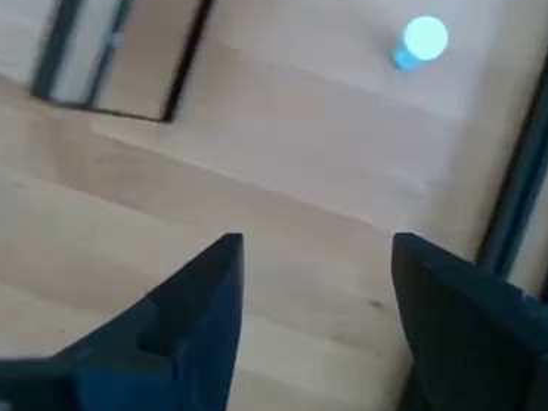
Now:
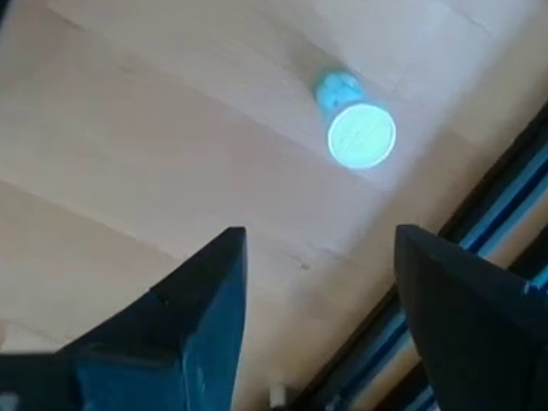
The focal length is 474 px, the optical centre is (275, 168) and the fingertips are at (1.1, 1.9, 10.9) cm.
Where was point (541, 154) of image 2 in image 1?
out of view
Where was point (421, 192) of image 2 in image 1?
[490, 115]
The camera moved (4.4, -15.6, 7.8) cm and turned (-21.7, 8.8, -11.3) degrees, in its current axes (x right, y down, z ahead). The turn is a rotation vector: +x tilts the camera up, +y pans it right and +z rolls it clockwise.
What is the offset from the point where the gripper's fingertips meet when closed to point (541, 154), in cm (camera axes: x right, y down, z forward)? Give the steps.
Same point in image 1: out of view, so can't triangulate
Estimated depth: about 23.2 cm
Right of the camera: about 13.2 cm
Down from the camera: about -0.7 cm
Offset = (right, down, depth) - fingertips = (13.2, -0.7, 23.2) - (1.1, 1.9, 10.9) = (12.1, -2.6, 12.3) cm
Between the fingers? no
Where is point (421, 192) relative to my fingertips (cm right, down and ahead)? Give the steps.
Same point in image 1: (490, 115)
Lens distortion: small
Without the rotation = (490, 115) rotated by (21.7, -8.8, 11.3) degrees = (449, -33)
Disparity in y = -33 - 192 = -225 px
Pixels from centre = -33 - 168 = -201 px
Depth = (focal length * move down - pixels from centre * move ahead) / disparity = (474 * (-15.6) - (-201) * 7.8) / (-225) = (-7394.4 - (-1567.8)) / (-225) = -5826.6 / (-225) = 25.9 cm
Right of the camera = (x - centre x) * depth / focal length = (421 - 275) * 25.9 / 474 = 8.0 cm
Down from the camera = (y - centre y) * depth / focal length = (192 - 168) * 25.9 / 474 = 1.3 cm
Offset = (right, down, depth) - fingertips = (8.0, 1.3, 25.9) - (1.1, 1.9, 10.9) = (6.9, -0.6, 15.0) cm
Between the fingers? no
